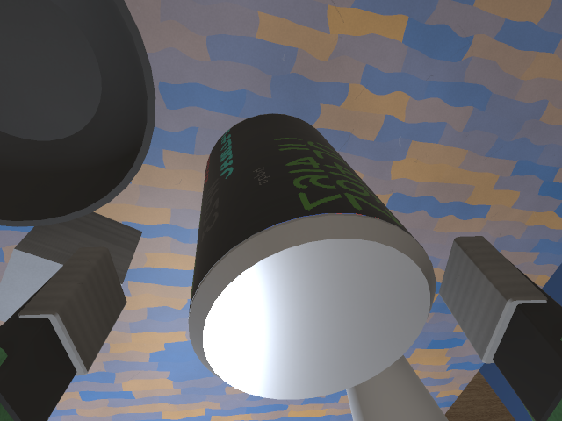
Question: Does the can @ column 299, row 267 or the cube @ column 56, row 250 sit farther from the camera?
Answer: Probably the cube.

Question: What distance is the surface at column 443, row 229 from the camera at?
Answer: It's roughly 0.227 metres from the lens.

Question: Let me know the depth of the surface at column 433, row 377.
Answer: 0.328 metres from the camera.

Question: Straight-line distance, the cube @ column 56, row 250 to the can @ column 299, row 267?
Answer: Best guess: 0.126 metres.

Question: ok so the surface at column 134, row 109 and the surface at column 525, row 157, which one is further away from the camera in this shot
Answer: That's the surface at column 525, row 157.

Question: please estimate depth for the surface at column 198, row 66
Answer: It's about 0.150 metres away.

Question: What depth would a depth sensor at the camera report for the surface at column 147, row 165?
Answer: That's 0.170 metres.

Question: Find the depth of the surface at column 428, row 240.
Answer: The depth is 0.230 metres.

